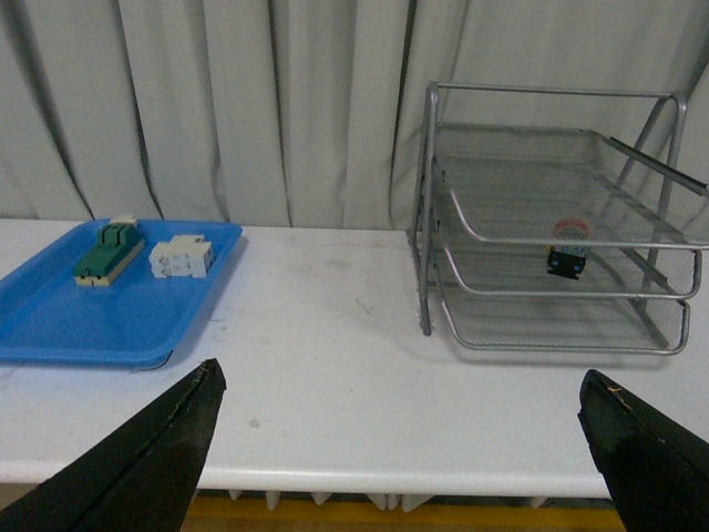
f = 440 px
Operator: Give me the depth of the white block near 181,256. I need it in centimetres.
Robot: 61.0 centimetres
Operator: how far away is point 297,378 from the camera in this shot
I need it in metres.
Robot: 0.463 metres
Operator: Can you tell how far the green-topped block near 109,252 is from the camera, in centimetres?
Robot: 62.1 centimetres
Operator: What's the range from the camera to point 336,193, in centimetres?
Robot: 73.2 centimetres
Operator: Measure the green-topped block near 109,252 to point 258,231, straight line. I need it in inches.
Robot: 9.2 inches
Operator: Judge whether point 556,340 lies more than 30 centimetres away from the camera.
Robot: Yes
